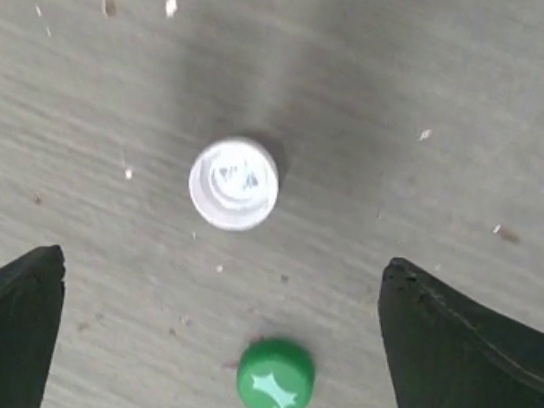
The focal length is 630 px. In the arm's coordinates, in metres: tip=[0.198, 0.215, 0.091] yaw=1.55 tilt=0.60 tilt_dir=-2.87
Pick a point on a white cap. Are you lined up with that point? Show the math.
White cap: pixel (232, 180)
Going straight down, the gripper lands at: (259, 185)
Offset right in the image ≈ -0.010 m
Offset up in the image ≈ 0.002 m
Image right, in the arm's axes = (cos(yaw), sin(yaw)) = (cos(1.55), sin(1.55)) = (0.021, 1.000)
Image up, in the arm's axes = (-sin(yaw), cos(yaw)) = (-1.000, 0.021)
Move = offset right * image right + offset up * image up = -0.010 * (0.021, 1.000) + 0.002 * (-1.000, 0.021) = (-0.002, -0.010) m
New position = tip + move = (0.198, 0.215) + (-0.002, -0.010) = (0.196, 0.205) m
Distance to move = sqrt((-0.002)^2 + (-0.010)^2) = 0.010 m
Lined up (within 0.02 m)? 0.010 < 0.02, so yes
